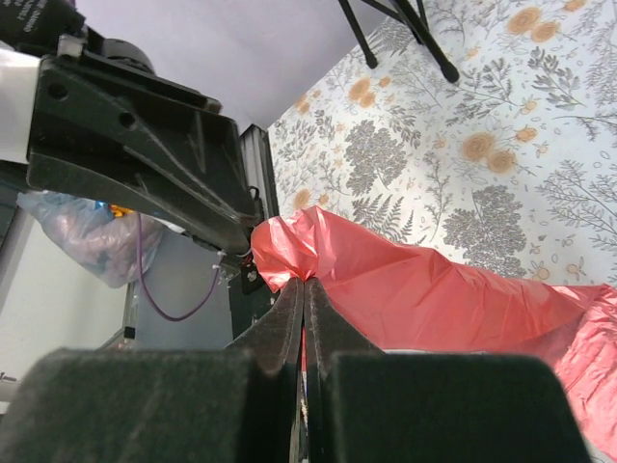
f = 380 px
The distance between the lens and the spot at (68, 21) is 0.224 m.
Measured from the camera, the farther of the spot at (67, 313) and the spot at (523, 234) is the spot at (67, 313).
Measured in 3D, the distance from the spot at (466, 207) to the spot at (189, 363) is 0.459 m.
The depth of the spot at (466, 207) is 0.446 m.
The z-distance from the camera to the spot at (373, 252) is 0.174 m.
